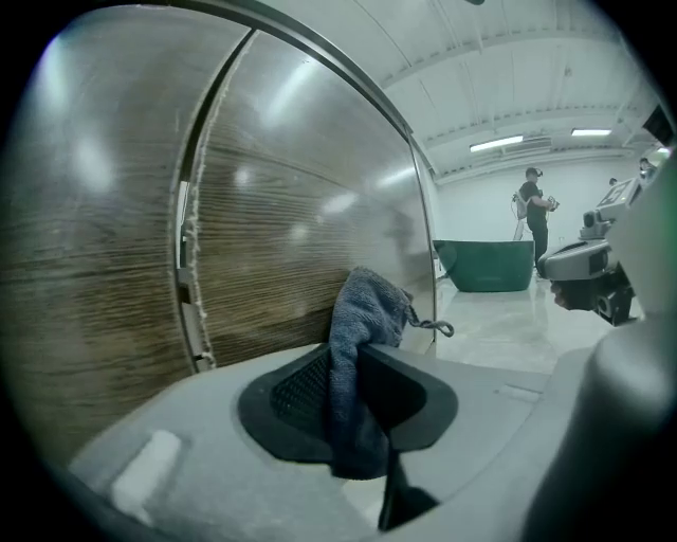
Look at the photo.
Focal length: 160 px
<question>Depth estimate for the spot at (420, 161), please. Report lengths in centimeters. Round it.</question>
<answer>Around 284 cm</answer>
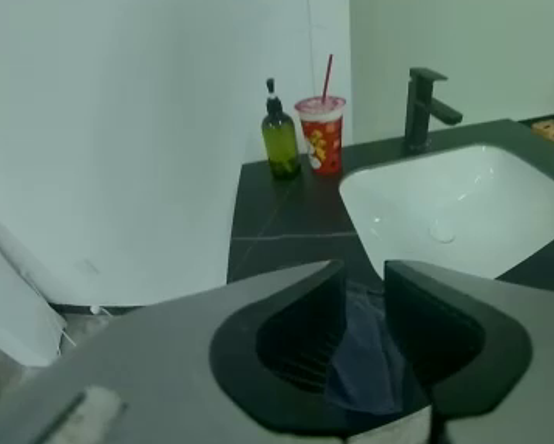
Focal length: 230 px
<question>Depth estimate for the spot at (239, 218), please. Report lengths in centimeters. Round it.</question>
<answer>Around 40 cm</answer>
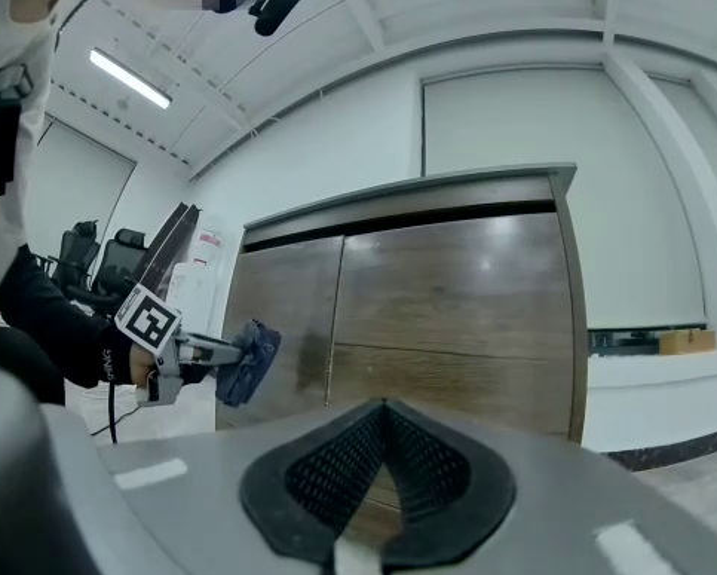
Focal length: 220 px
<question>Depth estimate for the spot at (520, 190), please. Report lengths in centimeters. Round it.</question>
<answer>Around 27 cm</answer>
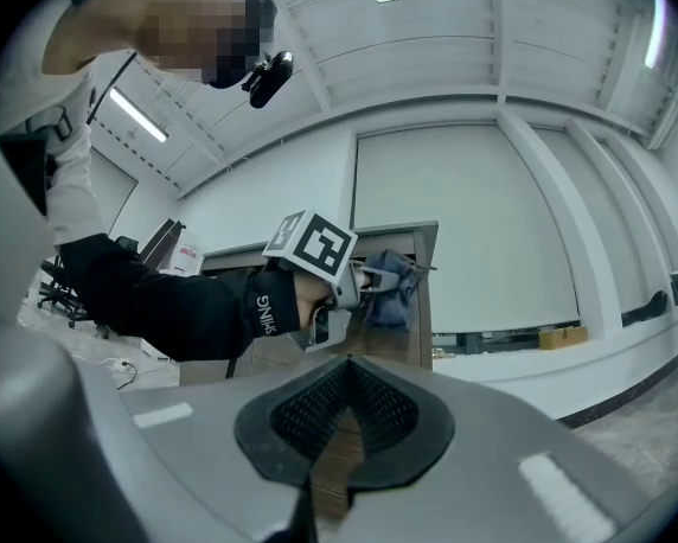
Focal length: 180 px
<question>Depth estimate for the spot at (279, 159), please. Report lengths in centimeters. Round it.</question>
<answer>Around 179 cm</answer>
